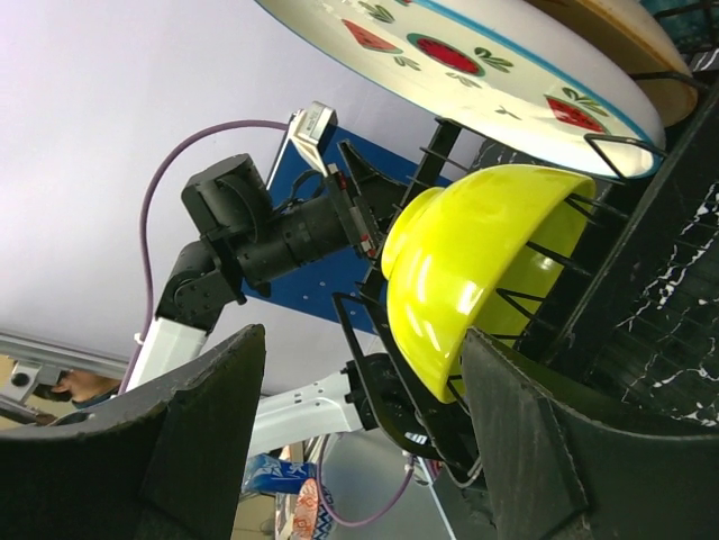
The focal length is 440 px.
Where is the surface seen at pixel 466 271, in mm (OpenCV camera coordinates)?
(38, -1, 164)

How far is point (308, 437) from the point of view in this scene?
1.776 ft

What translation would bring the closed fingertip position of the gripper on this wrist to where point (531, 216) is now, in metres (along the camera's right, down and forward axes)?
(0.063, -0.040, 0.010)

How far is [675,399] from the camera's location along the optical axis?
34.7 centimetres

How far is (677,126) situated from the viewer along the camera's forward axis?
0.506ft

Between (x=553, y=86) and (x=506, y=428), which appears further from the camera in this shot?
(x=553, y=86)

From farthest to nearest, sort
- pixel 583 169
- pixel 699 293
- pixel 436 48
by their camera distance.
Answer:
1. pixel 699 293
2. pixel 583 169
3. pixel 436 48

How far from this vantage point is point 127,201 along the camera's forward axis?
0.693 meters

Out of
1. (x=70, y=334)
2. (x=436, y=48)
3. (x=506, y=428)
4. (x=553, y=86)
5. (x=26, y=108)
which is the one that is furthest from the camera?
(x=70, y=334)

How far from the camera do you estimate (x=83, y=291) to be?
73.2 cm

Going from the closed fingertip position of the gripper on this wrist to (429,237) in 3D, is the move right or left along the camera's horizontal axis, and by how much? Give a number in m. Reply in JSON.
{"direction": "right", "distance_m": 0.028}

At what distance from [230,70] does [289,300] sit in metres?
0.358

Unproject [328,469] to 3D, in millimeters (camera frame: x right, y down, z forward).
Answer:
(-72, 396, 891)

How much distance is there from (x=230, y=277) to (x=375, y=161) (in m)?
0.298

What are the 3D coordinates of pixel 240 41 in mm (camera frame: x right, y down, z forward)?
(-181, -344, 643)

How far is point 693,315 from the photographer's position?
35.5 cm

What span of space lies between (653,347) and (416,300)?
1.014 ft

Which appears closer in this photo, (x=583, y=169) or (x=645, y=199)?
(x=645, y=199)

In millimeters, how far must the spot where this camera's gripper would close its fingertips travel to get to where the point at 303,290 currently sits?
544

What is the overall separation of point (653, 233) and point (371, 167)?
263 mm

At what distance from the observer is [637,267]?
144 millimetres

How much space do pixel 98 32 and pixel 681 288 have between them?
0.766 metres

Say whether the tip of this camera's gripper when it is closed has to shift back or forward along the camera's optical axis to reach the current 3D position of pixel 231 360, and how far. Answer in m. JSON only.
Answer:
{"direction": "back", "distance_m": 0.036}

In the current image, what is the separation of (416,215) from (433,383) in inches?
3.06

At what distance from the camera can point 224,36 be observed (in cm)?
63.7

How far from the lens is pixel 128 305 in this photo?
75.5 cm

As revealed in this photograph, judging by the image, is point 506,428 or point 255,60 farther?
point 255,60
